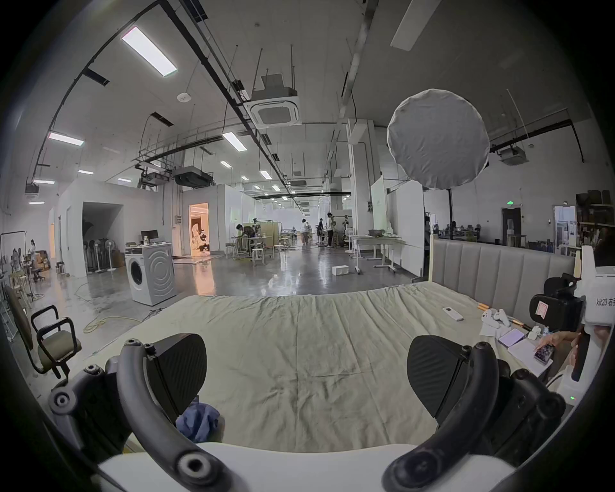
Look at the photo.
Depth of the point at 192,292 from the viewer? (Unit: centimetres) roughly 272 centimetres
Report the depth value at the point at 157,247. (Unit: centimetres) roughly 202 centimetres
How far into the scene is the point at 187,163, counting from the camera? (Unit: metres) roughly 6.05 metres
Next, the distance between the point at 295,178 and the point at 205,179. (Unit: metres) roughly 4.26 metres
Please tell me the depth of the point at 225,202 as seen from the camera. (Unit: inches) roughly 270 inches
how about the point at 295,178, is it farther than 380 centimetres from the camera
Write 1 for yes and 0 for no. 1
